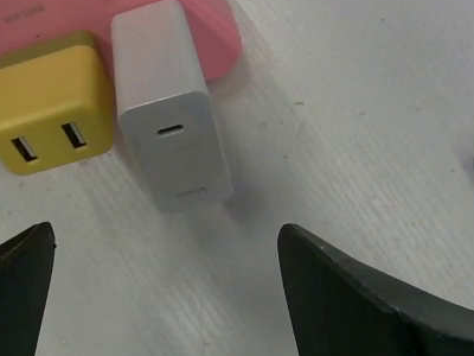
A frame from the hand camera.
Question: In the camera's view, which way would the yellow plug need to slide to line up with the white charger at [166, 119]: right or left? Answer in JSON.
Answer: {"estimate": "right"}

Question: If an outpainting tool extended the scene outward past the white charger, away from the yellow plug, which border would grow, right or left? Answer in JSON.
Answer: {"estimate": "right"}

